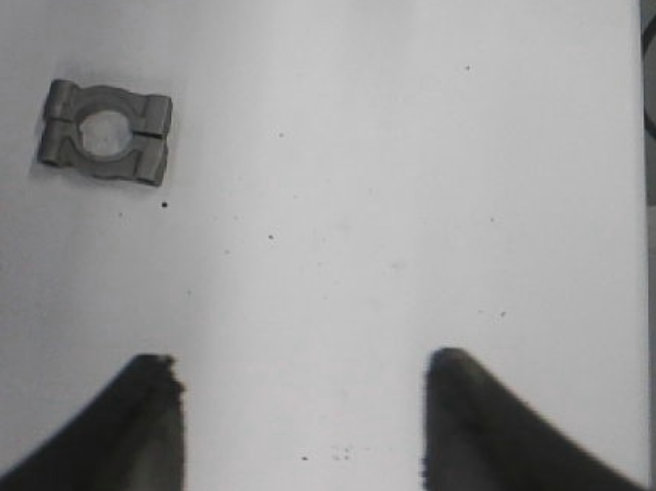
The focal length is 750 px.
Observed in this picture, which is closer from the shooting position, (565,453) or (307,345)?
(565,453)

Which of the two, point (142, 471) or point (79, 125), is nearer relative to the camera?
point (142, 471)

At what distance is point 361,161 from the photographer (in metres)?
0.341

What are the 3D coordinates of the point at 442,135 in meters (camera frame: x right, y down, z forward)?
(0.052, -0.050, 0.347)

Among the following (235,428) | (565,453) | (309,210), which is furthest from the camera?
(309,210)

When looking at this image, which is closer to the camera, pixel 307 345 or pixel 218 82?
pixel 307 345

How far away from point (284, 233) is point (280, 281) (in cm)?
2.1

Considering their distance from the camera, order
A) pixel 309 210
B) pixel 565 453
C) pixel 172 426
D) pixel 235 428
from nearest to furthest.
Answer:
pixel 565 453 → pixel 172 426 → pixel 235 428 → pixel 309 210

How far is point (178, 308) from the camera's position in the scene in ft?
1.039

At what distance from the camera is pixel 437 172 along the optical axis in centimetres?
34.3

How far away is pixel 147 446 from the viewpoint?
0.328 ft

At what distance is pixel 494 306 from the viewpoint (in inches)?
13.00

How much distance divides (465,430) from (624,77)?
305 mm

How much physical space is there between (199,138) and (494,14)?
153 mm

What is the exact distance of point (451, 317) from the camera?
0.327 metres

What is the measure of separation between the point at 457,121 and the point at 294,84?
0.077 metres

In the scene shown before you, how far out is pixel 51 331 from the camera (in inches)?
12.17

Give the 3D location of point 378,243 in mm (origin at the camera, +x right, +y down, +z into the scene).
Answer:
(22, -1, 332)

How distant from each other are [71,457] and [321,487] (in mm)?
232

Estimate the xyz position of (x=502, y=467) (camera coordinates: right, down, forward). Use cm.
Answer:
(2.0, 2.5, 8.8)

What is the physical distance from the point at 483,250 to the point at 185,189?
13.4 centimetres

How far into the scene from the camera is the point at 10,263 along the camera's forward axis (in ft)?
1.030

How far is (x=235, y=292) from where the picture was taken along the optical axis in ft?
1.052
